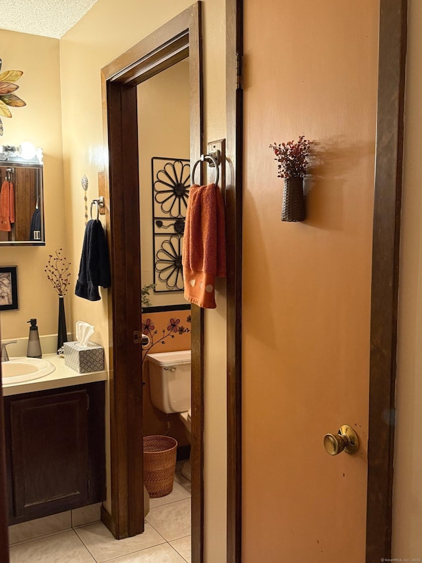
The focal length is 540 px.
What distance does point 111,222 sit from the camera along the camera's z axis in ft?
8.45

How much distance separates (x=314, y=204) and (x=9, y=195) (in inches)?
78.6

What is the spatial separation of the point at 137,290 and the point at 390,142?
5.71 feet

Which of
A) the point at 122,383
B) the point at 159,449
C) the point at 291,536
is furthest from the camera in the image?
the point at 159,449

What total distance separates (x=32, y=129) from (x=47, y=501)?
1.99 m

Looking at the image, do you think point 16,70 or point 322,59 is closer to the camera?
point 322,59

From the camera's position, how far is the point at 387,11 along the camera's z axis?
111 centimetres

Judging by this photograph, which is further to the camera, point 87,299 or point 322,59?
point 87,299

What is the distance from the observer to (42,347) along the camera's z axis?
310 cm

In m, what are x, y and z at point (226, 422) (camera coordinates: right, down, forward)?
(0.05, 0.46, 1.76)

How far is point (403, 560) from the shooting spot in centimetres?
116

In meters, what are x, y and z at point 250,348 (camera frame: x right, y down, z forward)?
(0.12, 0.20, 1.63)

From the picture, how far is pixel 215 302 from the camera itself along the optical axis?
1.78 m

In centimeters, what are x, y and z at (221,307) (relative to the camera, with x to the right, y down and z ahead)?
(4, 9, 176)

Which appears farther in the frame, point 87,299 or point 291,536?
point 87,299

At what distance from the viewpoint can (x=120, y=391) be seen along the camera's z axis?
8.79ft

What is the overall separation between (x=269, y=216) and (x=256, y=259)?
139 mm

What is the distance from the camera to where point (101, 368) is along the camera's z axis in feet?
9.01

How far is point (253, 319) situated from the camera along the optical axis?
1615 mm

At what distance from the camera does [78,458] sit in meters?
2.73

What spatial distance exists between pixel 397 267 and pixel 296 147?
0.43m

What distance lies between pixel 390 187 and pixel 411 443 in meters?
0.54

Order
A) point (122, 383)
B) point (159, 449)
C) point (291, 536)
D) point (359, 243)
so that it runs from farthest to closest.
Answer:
point (159, 449)
point (122, 383)
point (291, 536)
point (359, 243)
